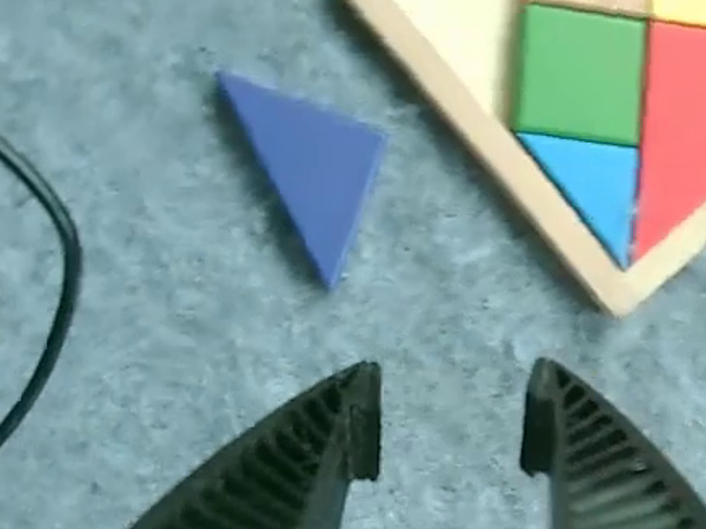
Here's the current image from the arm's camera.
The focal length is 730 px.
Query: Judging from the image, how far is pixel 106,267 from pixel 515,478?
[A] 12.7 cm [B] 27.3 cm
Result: A
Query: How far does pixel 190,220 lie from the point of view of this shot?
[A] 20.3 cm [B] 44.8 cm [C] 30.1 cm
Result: A
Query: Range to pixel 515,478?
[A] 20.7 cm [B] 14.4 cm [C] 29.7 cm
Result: A
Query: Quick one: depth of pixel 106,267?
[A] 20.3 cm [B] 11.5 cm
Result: A
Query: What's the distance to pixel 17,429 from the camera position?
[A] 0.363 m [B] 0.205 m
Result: B
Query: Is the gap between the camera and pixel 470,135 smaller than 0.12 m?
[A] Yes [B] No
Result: B
